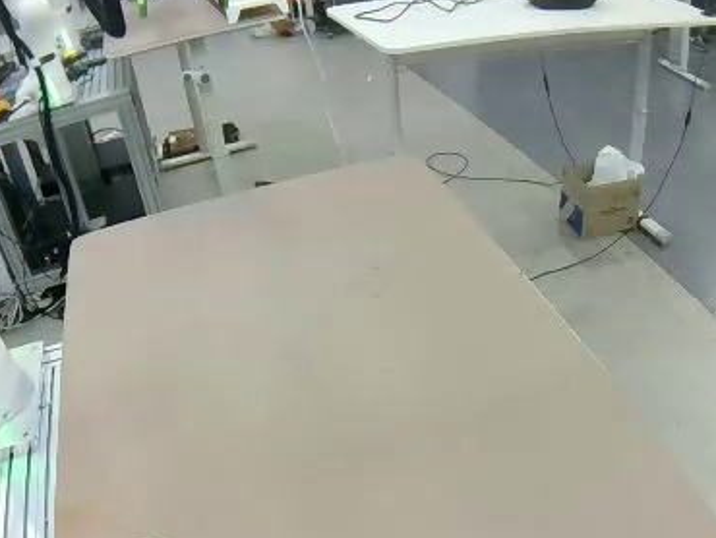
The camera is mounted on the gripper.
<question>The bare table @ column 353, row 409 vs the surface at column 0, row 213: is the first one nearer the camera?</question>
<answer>yes</answer>
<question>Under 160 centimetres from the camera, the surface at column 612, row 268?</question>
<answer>no</answer>
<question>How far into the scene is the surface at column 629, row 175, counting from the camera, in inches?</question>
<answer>It's about 97.8 inches away.</answer>
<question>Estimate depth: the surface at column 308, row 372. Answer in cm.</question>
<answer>The depth is 77.6 centimetres.</answer>
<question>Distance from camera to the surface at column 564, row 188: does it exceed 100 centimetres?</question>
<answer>yes</answer>
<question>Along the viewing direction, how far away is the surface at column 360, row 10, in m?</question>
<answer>It's roughly 2.173 metres from the lens.</answer>
